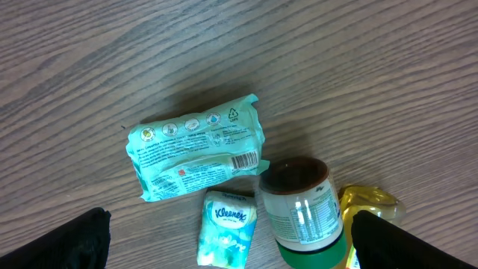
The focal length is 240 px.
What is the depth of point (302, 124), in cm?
24.4
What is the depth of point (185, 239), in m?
0.27
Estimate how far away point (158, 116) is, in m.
0.23
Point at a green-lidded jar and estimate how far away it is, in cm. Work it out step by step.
Pixel: (297, 189)
Opposite edges: (271, 223), (338, 205)
Apparent span = √((338 − 271)² + (223 − 205)²) = 69 px
Actual span ≈ 5.9 cm
Distance = focal length × actual span ÷ apparent span = 240 × 5.9 ÷ 69 = 20.5 cm
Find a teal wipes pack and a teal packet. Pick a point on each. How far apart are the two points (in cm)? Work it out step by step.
Teal wipes pack: pixel (229, 213), depth ≈ 23.1 cm
Teal packet: pixel (195, 149), depth ≈ 21.6 cm
Gap in the image plane ≈ 6.9 cm
Depth gap = 23.1 − 21.6 = 1.5 cm
Distance = √(gap in the image plane² + depth gap²) = √(6.9² + 1.5²) = 7.1 cm
